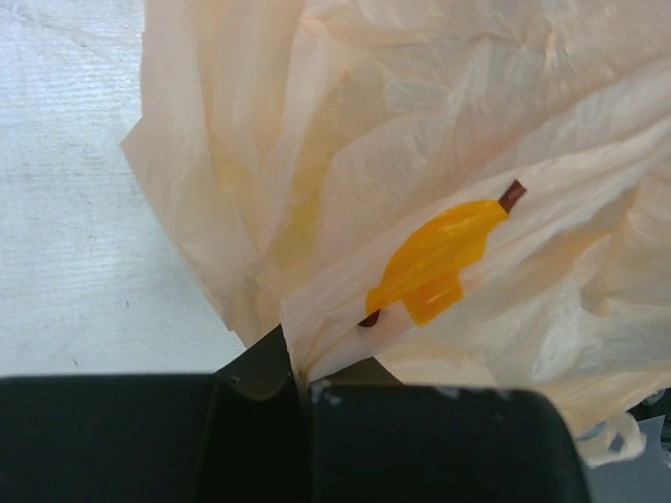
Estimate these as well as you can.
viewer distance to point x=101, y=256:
0.232 metres
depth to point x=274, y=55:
0.230 metres
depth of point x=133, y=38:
0.209 metres
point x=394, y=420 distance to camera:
0.036 metres
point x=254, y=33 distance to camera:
0.226 metres
